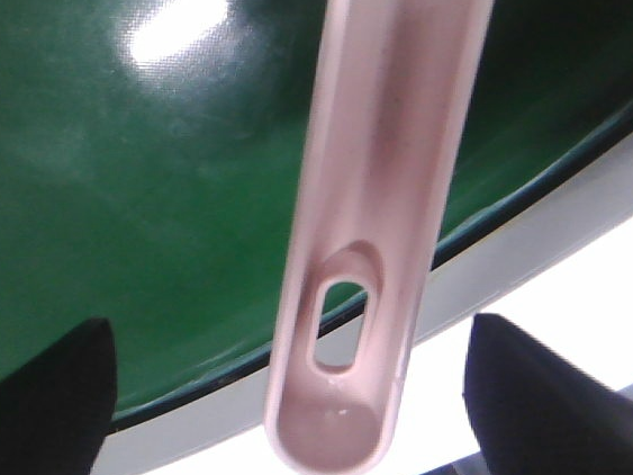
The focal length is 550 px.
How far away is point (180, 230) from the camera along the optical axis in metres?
0.217

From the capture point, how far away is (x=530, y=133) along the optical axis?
7.30 inches

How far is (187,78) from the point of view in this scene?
0.596 ft

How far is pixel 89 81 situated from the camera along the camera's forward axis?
7.30 inches

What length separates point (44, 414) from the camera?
8.5 centimetres

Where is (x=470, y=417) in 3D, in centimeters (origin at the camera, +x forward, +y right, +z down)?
(12.3, 3.3, 3.8)

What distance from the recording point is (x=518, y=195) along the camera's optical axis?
0.645ft

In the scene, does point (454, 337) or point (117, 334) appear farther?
point (117, 334)

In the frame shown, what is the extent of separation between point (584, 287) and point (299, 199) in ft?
0.338

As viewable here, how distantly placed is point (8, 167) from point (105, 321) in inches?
5.21

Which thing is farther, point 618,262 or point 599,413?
point 618,262

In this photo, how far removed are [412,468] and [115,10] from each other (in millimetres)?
203

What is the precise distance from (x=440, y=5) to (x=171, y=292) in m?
0.174

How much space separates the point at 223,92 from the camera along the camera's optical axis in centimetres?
18.4

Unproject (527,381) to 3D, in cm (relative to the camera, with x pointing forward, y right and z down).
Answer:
(9.7, 3.6, 2.4)

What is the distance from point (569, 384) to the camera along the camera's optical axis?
0.300 feet

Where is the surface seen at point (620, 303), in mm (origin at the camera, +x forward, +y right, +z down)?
(173, 91, 20)

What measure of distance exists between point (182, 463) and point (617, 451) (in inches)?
8.28

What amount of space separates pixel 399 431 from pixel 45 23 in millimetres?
191

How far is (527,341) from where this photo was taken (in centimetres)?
10.6

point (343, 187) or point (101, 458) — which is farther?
point (101, 458)

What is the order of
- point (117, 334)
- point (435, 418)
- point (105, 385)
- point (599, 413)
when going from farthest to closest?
point (117, 334) > point (435, 418) > point (105, 385) > point (599, 413)

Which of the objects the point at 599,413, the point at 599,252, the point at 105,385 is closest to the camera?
the point at 599,413
